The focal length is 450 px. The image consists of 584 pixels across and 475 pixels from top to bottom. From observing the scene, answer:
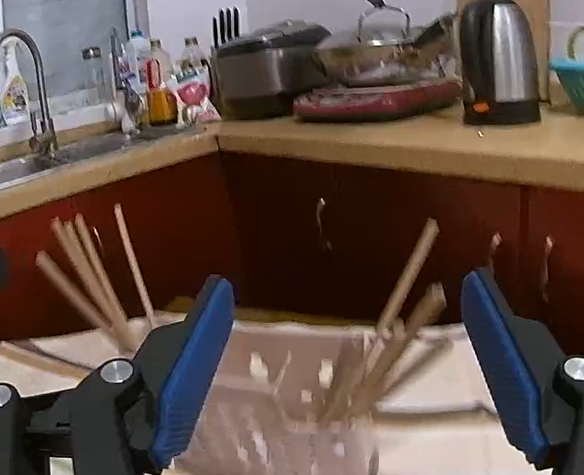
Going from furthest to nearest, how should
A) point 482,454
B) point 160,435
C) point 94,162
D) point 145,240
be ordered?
point 145,240 > point 94,162 > point 482,454 > point 160,435

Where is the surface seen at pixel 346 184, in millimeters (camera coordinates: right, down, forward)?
(95, -93, 775)

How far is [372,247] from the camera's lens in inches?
30.91

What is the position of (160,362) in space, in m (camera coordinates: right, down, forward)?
(-0.029, 0.028, 0.092)

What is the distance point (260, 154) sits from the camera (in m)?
0.926

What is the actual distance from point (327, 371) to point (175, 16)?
4.903ft

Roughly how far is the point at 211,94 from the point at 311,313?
71.2 centimetres

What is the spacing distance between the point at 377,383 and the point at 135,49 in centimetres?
136.0

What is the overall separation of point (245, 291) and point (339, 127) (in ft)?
1.703

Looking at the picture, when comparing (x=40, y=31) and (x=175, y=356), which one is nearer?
(x=175, y=356)

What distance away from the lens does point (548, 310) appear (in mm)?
568

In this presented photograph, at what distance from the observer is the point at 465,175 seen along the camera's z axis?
0.585 m

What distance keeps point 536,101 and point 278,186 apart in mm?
540

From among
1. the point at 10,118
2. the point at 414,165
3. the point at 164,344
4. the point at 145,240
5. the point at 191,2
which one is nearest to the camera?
the point at 164,344

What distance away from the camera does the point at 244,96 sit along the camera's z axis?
1096mm

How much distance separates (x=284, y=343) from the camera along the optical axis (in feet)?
1.091

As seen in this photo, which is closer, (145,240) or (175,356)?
(175,356)

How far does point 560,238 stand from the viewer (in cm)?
51.8

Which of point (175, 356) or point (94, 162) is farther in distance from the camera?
point (94, 162)

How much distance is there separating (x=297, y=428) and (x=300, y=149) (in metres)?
0.613

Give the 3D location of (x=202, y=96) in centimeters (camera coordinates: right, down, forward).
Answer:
(-26.8, -40.2, 123.0)

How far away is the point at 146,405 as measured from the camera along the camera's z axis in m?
0.081

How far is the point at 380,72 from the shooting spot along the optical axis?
889mm
